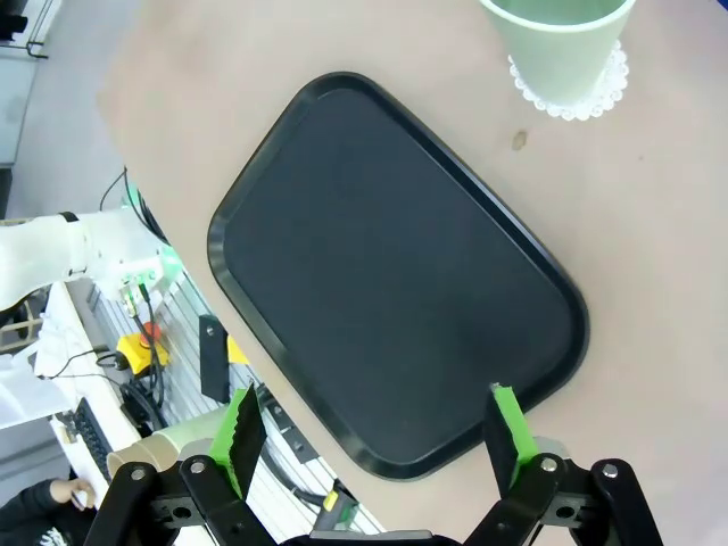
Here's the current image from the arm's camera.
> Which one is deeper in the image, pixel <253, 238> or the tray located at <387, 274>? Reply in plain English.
Probably pixel <253, 238>.
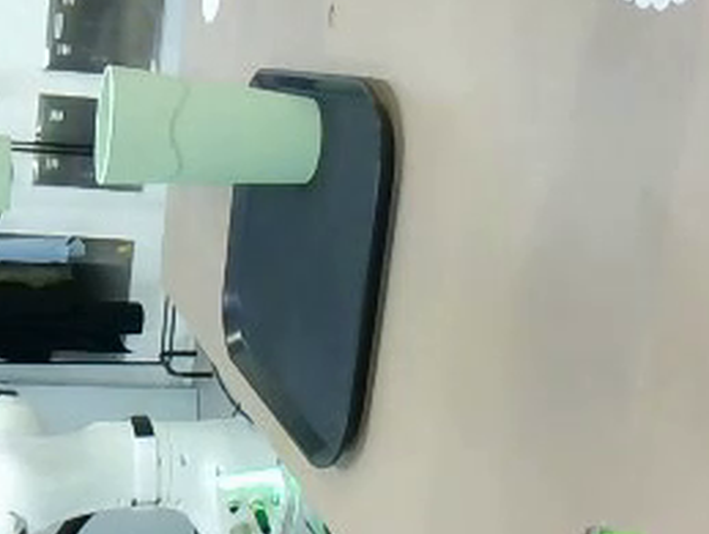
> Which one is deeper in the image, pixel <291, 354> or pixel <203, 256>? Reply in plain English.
Probably pixel <203, 256>.
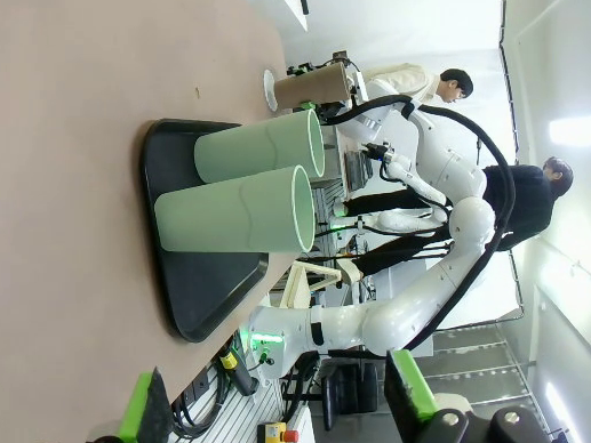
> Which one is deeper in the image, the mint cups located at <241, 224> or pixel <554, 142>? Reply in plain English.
Probably pixel <554, 142>.
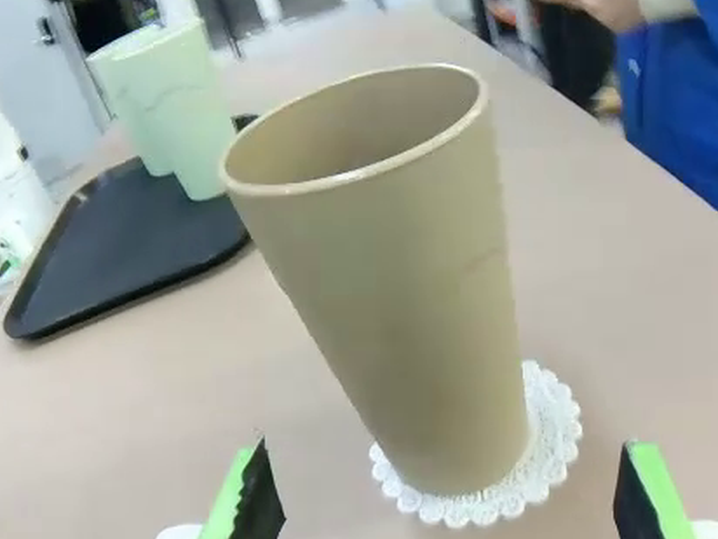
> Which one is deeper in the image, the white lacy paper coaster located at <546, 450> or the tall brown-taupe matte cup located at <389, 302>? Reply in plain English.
Probably the white lacy paper coaster.
